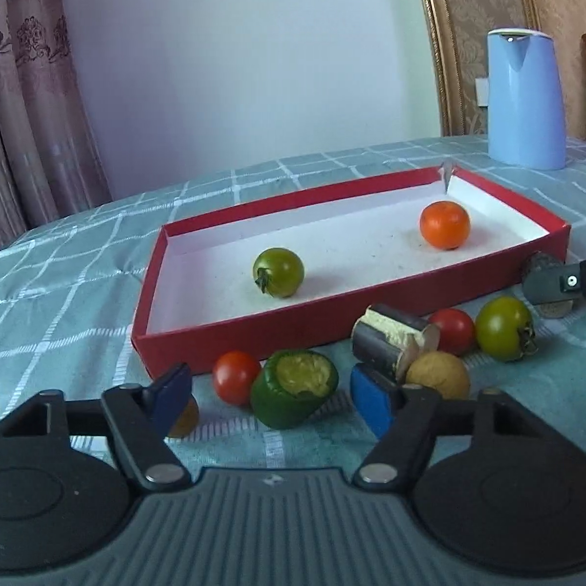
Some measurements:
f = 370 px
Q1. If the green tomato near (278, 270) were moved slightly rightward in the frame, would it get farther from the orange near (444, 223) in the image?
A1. no

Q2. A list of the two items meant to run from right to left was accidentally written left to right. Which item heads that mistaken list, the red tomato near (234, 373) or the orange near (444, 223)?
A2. the red tomato

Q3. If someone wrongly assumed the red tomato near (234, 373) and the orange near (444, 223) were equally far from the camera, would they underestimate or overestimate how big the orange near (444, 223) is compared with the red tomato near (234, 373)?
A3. underestimate

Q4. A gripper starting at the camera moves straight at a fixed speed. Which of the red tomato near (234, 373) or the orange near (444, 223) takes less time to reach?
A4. the red tomato

